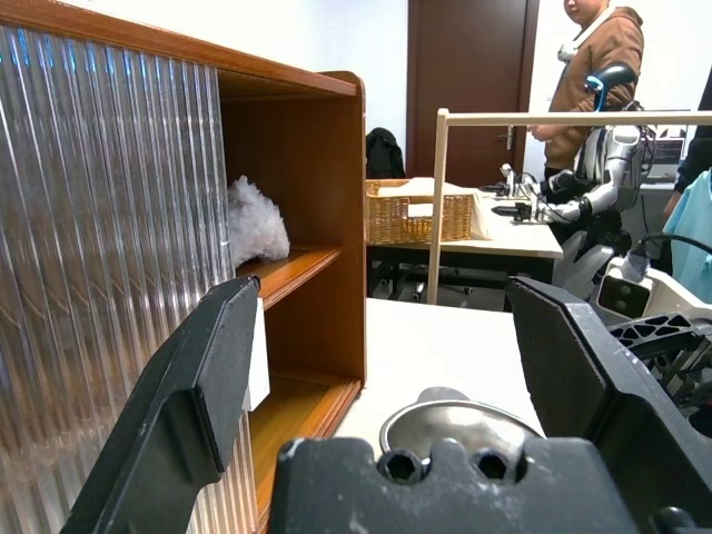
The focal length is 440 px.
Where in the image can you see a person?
(591, 43)

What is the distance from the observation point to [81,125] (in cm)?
16.5

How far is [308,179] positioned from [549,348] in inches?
15.11

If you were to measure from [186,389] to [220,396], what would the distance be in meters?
0.011

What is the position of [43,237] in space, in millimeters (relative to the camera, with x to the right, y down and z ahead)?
(-111, -11, 155)

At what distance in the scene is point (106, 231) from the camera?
7.05 inches

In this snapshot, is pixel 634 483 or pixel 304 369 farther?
pixel 304 369

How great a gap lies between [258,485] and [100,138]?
267 mm

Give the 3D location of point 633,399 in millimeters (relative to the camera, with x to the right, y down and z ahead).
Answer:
(45, 21, 70)

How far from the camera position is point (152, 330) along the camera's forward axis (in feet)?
0.673

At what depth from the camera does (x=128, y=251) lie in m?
0.190

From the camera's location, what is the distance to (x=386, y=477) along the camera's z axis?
0.194ft

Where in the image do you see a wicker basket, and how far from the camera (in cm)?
(416, 210), 116.4 cm

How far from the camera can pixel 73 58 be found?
16.0 cm

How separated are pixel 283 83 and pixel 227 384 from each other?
288 millimetres

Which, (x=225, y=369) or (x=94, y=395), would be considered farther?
(x=94, y=395)

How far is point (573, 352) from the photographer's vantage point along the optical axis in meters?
0.082

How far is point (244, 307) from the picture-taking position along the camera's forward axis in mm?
97

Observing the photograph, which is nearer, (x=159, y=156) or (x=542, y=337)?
(x=542, y=337)
